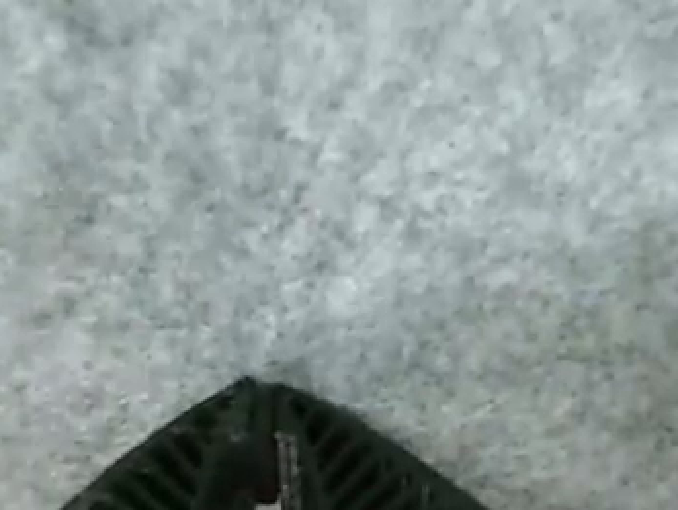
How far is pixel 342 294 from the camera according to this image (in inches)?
4.52

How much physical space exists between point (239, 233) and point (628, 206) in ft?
0.159

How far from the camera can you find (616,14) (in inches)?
3.99

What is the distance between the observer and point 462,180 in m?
0.109

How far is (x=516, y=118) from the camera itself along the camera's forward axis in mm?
106

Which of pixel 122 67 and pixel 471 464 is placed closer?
pixel 122 67

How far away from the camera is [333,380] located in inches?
4.72

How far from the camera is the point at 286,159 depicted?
0.107 meters

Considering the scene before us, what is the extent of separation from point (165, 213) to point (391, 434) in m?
0.044

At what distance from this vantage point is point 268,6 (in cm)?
10.0

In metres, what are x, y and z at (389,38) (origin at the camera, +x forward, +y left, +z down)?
(0.102, -0.006, -0.025)

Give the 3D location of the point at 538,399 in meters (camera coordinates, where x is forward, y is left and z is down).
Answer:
(0.121, -0.027, 0.020)

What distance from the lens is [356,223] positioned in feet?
0.364

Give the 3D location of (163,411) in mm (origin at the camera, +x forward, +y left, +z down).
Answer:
(121, 24, 21)

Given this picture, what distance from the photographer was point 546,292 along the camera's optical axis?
0.377 ft
